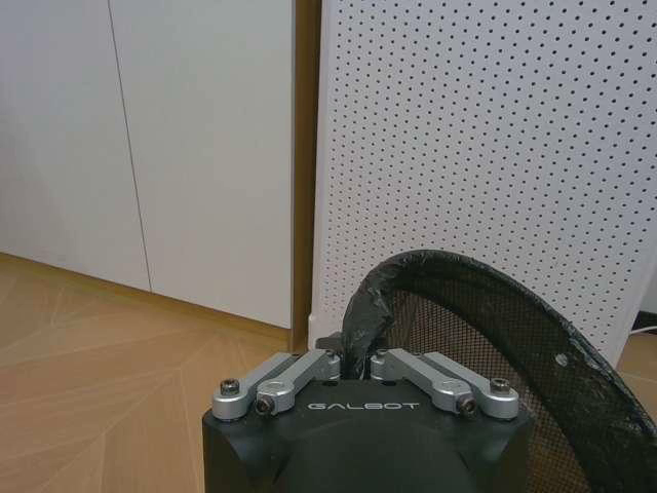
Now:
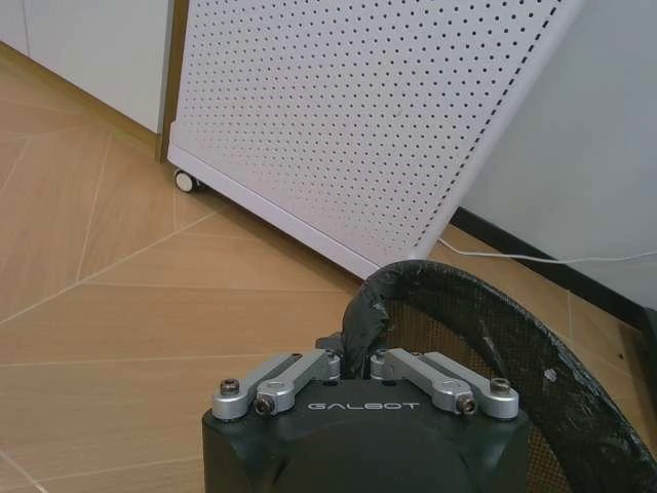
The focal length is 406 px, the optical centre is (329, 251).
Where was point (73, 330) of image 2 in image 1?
out of view
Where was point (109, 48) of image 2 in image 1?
[234, 268]
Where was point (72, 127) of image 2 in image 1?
[206, 344]
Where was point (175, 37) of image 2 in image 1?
[300, 244]
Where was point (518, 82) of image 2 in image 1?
out of view
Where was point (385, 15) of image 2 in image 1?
[525, 189]
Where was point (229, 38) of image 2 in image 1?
[366, 238]
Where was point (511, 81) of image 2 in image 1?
out of view
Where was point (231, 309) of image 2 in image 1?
out of view
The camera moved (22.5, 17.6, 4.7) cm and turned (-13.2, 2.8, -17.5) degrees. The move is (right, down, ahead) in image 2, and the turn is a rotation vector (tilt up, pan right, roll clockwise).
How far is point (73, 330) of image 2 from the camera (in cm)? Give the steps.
Match in image 1: out of view, so can't triangulate
Estimated depth ~ 54.4 cm
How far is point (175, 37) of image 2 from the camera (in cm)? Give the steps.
Match in image 1: (300, 244)
Lens distortion: small
Corrected for the turn = (300, 244) rotated by (13.2, -2.8, 17.5) degrees = (297, 138)
Shift in x = 297 - 175 = 122 px
Pixels from centre = 297 - 329 = -32 px
Depth = (focal length * move right - pixels from centre * move ahead) / shift = (406 * 22.5 - (-32) * 4.7) / 122 = (9135 - (-150.4)) / 122 = 9285.4 / 122 = 76.1 cm
